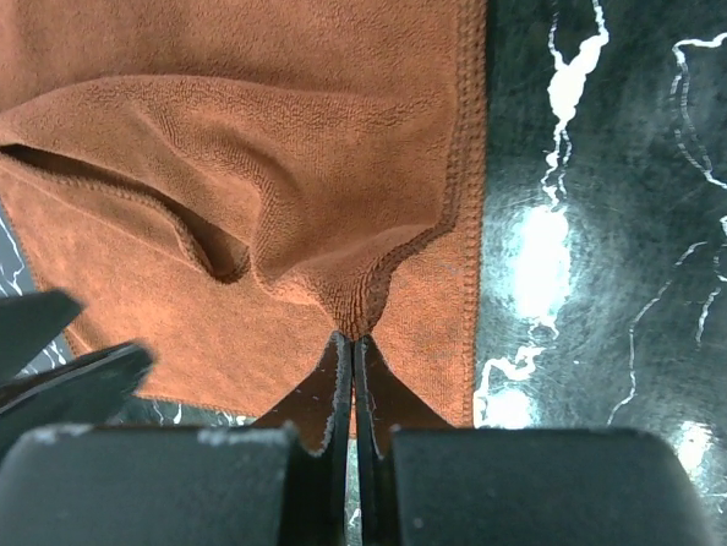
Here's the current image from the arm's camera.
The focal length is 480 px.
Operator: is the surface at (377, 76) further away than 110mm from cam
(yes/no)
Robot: yes
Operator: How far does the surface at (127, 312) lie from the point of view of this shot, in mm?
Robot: Roughly 303mm from the viewpoint.
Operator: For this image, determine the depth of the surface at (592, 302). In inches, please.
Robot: Its depth is about 7.8in.
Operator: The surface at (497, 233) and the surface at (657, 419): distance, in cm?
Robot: That's roughly 11.4cm.
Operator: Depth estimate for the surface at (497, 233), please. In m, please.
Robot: Around 0.198m.
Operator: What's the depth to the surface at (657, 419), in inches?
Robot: It's about 8.4in away.
